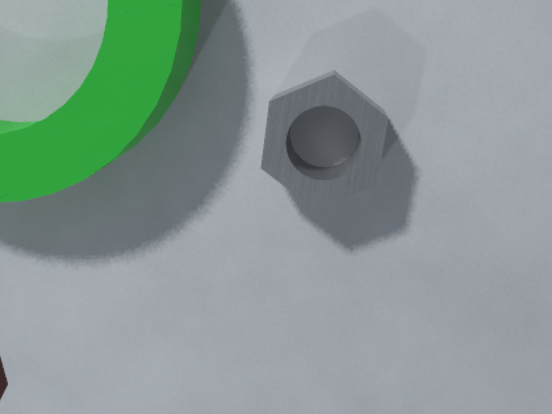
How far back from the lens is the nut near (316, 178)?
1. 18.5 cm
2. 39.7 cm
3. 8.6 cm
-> 1
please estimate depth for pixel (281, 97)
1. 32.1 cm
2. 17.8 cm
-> 2
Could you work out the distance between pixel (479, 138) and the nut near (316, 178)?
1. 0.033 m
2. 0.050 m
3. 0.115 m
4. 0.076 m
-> 2
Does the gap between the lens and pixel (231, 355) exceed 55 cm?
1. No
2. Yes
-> 1
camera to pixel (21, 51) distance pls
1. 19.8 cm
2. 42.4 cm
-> 1
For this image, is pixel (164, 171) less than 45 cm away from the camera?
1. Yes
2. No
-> 1
